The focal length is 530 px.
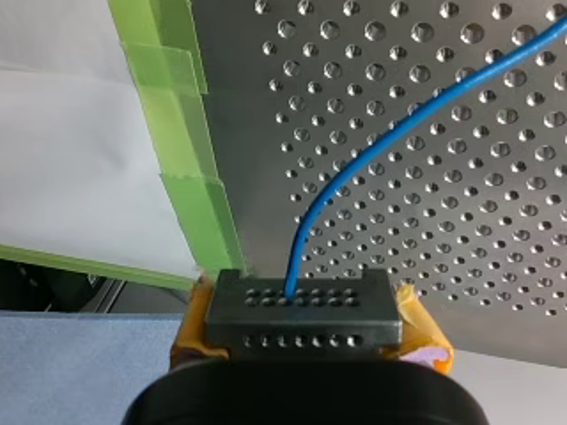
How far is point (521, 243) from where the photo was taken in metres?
0.30

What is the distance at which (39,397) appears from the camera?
548 mm

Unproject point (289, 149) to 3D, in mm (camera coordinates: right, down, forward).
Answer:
(4, -36, 303)

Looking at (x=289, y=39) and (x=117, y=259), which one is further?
(x=117, y=259)

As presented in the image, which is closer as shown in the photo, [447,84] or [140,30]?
[447,84]

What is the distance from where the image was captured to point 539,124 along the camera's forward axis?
245 millimetres

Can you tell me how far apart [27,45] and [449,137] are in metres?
0.24

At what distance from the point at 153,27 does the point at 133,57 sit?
0.081 ft

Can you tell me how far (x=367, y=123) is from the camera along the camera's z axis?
0.894 feet

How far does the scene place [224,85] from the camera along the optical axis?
0.924 feet

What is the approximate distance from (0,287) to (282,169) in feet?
2.34

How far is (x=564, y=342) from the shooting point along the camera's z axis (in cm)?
36.1

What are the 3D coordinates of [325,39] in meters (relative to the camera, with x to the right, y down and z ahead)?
(0.019, -0.078, 0.245)

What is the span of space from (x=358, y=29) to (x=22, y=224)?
1.166 feet

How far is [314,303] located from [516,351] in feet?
1.08

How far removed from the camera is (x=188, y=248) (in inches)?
16.17

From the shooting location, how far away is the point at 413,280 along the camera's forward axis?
1.182 ft

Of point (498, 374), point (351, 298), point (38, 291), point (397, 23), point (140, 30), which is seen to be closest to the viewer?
point (351, 298)

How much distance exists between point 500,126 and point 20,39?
262 millimetres

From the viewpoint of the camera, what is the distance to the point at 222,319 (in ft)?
0.35

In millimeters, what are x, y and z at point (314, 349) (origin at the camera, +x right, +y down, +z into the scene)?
(6, 28, 108)

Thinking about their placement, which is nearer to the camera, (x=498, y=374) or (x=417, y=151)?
(x=417, y=151)

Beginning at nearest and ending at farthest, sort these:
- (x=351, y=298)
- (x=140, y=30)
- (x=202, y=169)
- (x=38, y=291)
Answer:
(x=351, y=298) < (x=140, y=30) < (x=202, y=169) < (x=38, y=291)
